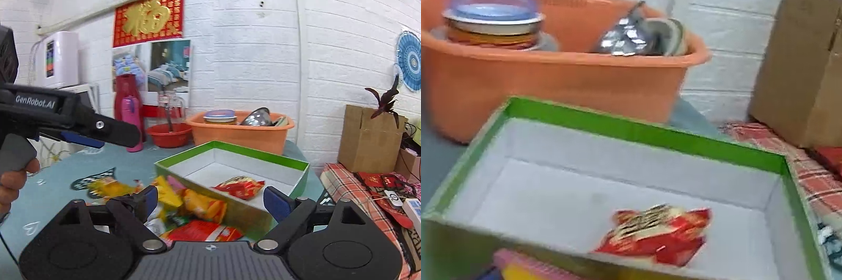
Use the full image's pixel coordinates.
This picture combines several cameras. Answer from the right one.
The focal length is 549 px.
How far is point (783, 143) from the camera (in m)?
0.912
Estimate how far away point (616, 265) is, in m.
0.327
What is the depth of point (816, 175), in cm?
82.7
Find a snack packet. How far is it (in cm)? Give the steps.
Location: (655, 232)
Opposite edges: (613, 228), (705, 239)
Span in pixels = sqrt((705 - 613)^2 + (239 - 228)^2) = 93 px
True span ≈ 7.2 cm
Depth = focal length * true span / span in pixels = 549 * 7.2 / 93 = 42.5 cm
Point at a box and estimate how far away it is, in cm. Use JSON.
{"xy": [640, 130], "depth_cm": 51.4}
